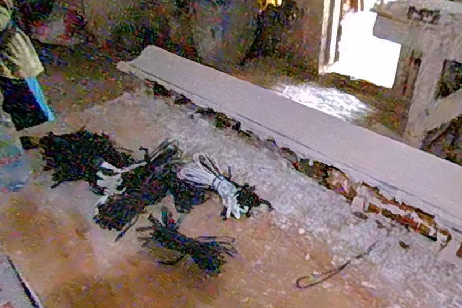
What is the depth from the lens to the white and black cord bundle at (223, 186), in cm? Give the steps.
Edge pixels: (191, 159), (253, 215)
Actual size parallel to the image plane ≈ 13.3 cm
Size in the image = √((253 - 191)² + (215 - 159)²) = 84 px
Focal length ≈ 420 px
Distance = focal length · actual size / size in the image = 420 · 13.3 / 84 = 66.5 cm
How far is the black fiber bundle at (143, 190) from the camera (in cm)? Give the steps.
Edge pixels: (93, 219), (174, 143)
Actual size parallel to the image plane ≈ 17.4 cm
Size in the image = √((174 - 93)² + (219 - 143)²) = 111 px
Distance = focal length · actual size / size in the image = 420 · 17.4 / 111 = 65.8 cm
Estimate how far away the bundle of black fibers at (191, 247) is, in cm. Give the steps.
Edge pixels: (139, 227), (224, 265)
Actual size parallel to the image plane ≈ 13.1 cm
Size in the image = √((224 - 139)² + (265 - 227)²) = 93 px
Distance = focal length · actual size / size in the image = 420 · 13.1 / 93 = 59.2 cm
